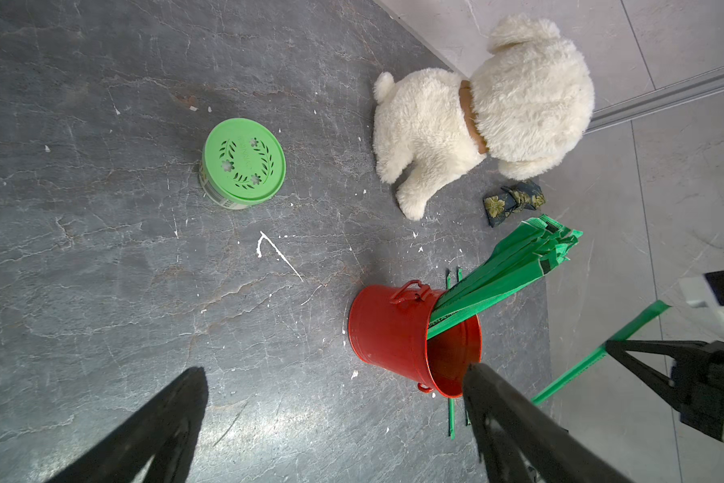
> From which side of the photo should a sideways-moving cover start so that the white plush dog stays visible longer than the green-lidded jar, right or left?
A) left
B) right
A
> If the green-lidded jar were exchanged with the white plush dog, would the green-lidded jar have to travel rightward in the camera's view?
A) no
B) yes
B
